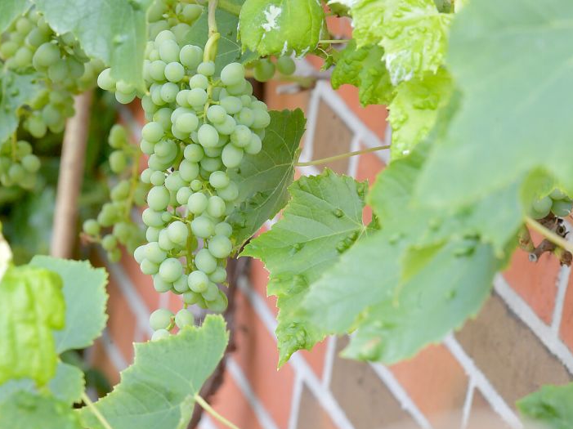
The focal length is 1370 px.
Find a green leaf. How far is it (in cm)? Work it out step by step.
Location: (307, 249)
Endpoints: (278, 364), (333, 174)
Apparent size = √((333 − 278)² + (364 − 174)²) = 198 px
Physical size ≈ 12.3 cm
Distance from the camera = focal length × physical size / apparent size = 1370 × 12.3 / 198 = 85.1 cm
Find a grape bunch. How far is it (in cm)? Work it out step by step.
Location: (192, 167)
Endpoints: (180, 322), (197, 47)
Apparent size = √((197 − 180)² + (322 − 47)²) = 276 px
Physical size ≈ 16.8 cm
Distance from the camera = focal length × physical size / apparent size = 1370 × 16.8 / 276 = 83.4 cm
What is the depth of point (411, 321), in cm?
65.2
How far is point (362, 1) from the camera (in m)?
0.77
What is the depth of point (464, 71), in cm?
59.9
